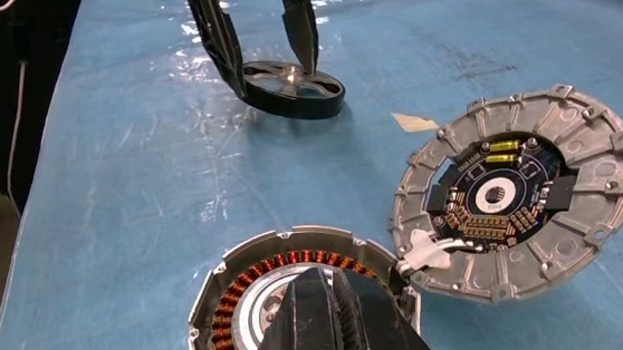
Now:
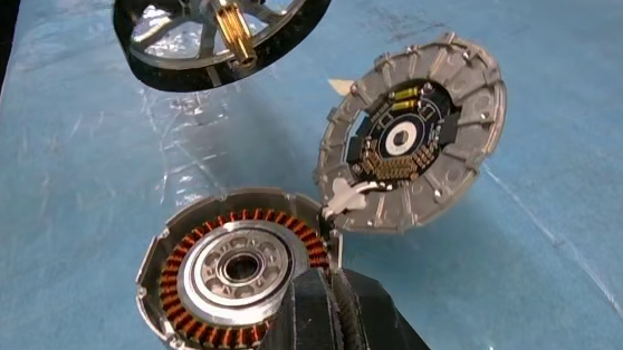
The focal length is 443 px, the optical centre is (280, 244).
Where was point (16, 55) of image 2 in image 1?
[71, 56]
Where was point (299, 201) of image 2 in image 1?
[370, 248]
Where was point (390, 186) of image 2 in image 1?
[479, 247]
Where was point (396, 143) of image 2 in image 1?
[489, 199]
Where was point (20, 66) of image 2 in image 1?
[74, 68]
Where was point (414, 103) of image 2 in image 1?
[514, 157]
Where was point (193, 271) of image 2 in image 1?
[251, 315]
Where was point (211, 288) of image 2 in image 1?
hidden
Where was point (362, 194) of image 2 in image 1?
[446, 252]
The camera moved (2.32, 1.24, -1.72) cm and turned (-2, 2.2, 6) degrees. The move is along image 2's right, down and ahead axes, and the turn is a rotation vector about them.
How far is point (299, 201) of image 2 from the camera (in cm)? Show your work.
Same point in image 1: (370, 248)
Lens distortion: small
Without the rotation = (370, 248) rotated by (2, -2.2, -6) degrees = (352, 224)
Disparity in x = 352 - 299 = 53 px
Pixels from centre = 352 - 280 = 72 px
Depth = (focal length × move right - pixels from centre × move ahead) / disparity = (443 × 2.32 - 72 × (-1.72)) / 53 = (1027.76 - (-123.84)) / 53 = 1151.6 / 53 = 21.7 cm
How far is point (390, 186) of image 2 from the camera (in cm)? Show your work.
Same point in image 1: (479, 247)
Lens distortion: small
Without the rotation = (479, 247) rotated by (2, -2.2, -6) degrees = (458, 212)
Disparity in x = 458 - 390 = 68 px
Pixels from centre = 458 - 280 = 178 px
Depth = (focal length × move right - pixels from centre × move ahead) / disparity = (443 × 2.32 - 178 × (-1.72)) / 68 = (1027.76 - (-306.16)) / 68 = 1333.92 / 68 = 19.6 cm
